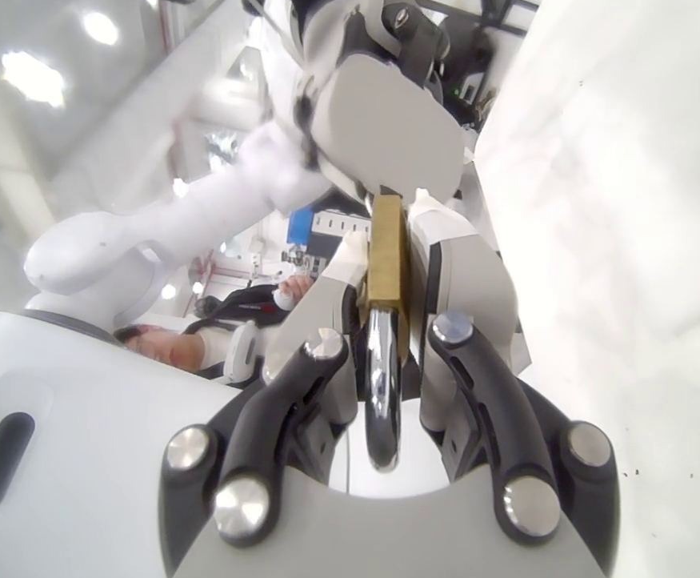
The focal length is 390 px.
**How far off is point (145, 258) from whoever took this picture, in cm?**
approx. 50.3 cm

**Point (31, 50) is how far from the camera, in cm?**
approx. 342.3 cm

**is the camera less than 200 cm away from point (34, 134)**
nope

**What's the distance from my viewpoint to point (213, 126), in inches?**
approx. 209.6 in

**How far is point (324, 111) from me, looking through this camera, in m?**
approx. 0.120 m

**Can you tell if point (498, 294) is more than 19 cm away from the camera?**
nope

